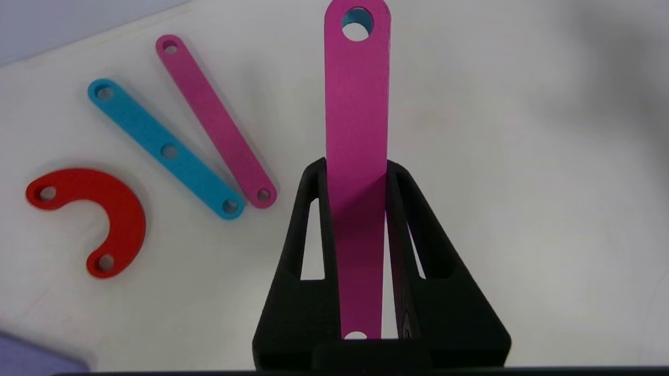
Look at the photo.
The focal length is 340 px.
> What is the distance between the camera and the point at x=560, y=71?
33.2 centimetres from the camera.
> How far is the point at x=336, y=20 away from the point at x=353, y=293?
Somewhere around 9.8 centimetres.
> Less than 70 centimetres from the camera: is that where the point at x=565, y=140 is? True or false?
True
